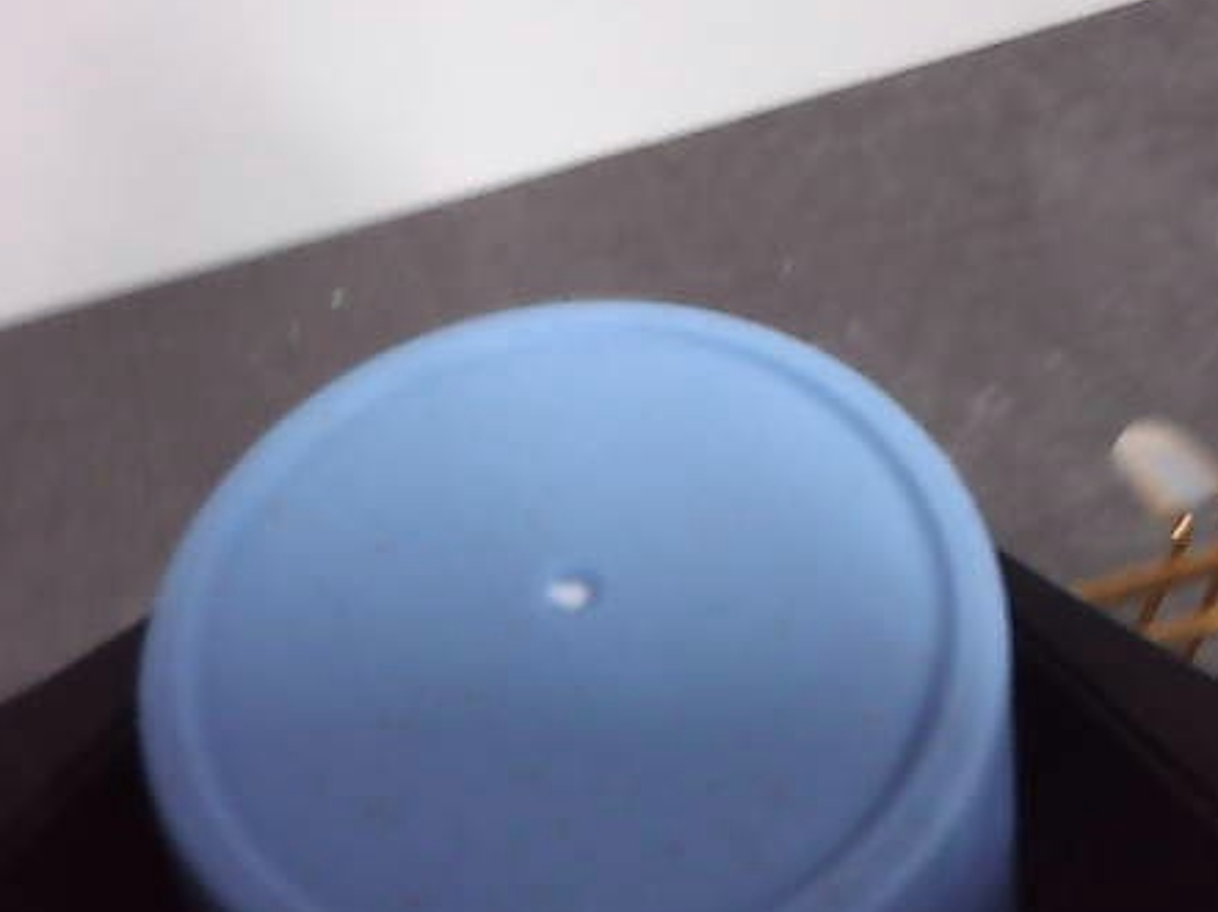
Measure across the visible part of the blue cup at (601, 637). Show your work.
Physical span ≈ 5.8 cm
Endpoints: (150, 637), (1006, 637)
Span in pixels = 1006 - 150 = 856 px
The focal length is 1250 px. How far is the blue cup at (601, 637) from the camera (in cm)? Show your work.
Distance = focal length * physical span / span in pixels = 1250 * 5.8 / 856 = 8.5 cm
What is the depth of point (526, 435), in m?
0.095
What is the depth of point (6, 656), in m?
0.452
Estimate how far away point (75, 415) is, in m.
0.548
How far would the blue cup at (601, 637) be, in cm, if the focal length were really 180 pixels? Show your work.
Distance = focal length * physical span / span in pixels = 180 * 5.8 / 856 = 1.2 cm
